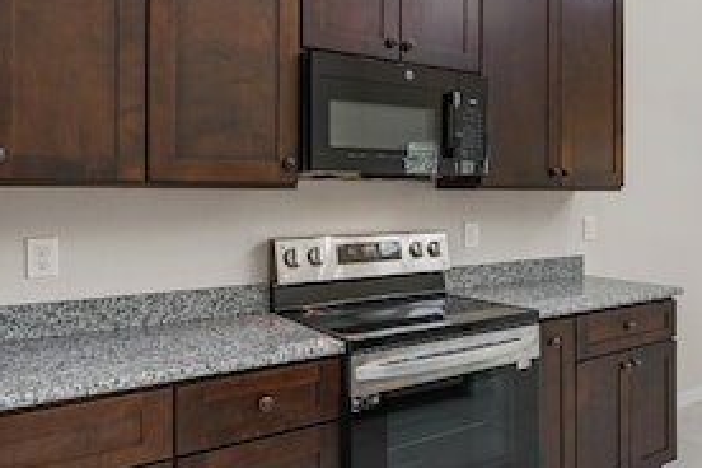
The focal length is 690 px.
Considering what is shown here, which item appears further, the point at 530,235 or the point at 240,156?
the point at 530,235

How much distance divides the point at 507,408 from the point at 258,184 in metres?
1.16

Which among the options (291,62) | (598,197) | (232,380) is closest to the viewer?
(232,380)

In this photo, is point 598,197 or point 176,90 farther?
point 598,197

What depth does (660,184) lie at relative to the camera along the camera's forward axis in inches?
152

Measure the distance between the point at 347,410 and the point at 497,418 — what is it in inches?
24.2

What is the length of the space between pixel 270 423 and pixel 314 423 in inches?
5.3

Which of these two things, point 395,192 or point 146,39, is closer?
point 146,39

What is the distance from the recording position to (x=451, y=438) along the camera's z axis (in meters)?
2.30

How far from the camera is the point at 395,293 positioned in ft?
9.16

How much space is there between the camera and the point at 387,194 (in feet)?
9.51

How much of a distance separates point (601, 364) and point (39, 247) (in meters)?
2.06

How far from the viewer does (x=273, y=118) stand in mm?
2288

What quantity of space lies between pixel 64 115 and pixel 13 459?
0.87 m

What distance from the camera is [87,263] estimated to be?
7.85 feet

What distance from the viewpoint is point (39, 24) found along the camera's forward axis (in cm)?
197

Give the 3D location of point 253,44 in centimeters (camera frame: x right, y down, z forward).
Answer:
(-28, -60, 224)

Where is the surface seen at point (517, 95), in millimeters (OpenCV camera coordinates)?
(724, -594, 2819)

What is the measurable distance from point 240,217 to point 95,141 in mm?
668

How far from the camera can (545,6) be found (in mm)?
2871

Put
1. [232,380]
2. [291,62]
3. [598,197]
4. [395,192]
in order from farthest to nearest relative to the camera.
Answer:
1. [598,197]
2. [395,192]
3. [291,62]
4. [232,380]

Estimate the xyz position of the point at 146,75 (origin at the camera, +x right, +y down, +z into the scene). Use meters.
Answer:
(-0.56, -0.46, 2.10)

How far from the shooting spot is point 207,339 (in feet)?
7.19
